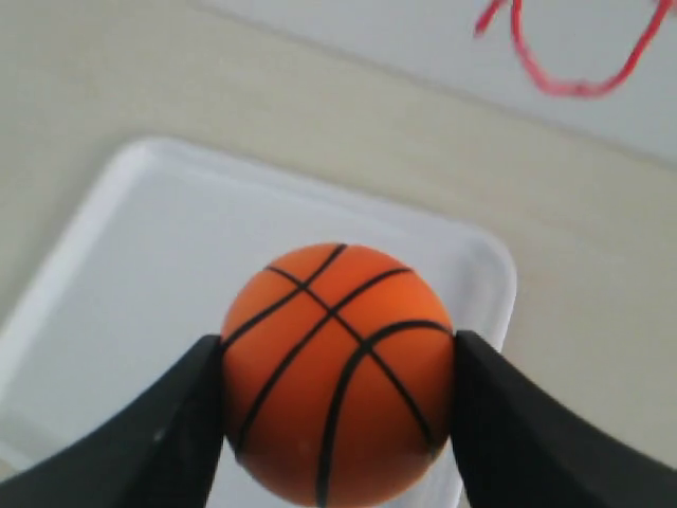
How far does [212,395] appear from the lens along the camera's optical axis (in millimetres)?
100

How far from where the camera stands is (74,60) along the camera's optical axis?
15.27 inches

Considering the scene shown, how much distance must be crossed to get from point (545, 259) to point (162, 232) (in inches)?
8.36

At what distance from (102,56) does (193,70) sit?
0.077 meters

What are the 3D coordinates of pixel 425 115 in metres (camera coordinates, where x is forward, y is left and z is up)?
(0.312, -0.053, 0.071)

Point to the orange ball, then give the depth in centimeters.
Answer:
(335,372), 9.5 centimeters

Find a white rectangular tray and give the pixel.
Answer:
(138, 286)

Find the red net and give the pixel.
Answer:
[572, 52]

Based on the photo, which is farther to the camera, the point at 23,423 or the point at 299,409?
the point at 23,423

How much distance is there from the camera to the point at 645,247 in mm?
257

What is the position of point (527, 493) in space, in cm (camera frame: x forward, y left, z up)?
(7.9, -2.9, -3.9)

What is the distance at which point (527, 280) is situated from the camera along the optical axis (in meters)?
0.259

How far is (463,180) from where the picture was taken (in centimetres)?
28.9

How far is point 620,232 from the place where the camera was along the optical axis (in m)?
0.262

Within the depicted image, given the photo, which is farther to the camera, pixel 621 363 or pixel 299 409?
pixel 621 363

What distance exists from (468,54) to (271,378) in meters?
0.262

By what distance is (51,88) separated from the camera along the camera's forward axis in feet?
1.245

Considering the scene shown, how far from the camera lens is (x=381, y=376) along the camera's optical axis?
0.310ft

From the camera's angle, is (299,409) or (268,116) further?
(268,116)

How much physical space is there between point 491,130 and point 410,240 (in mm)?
83
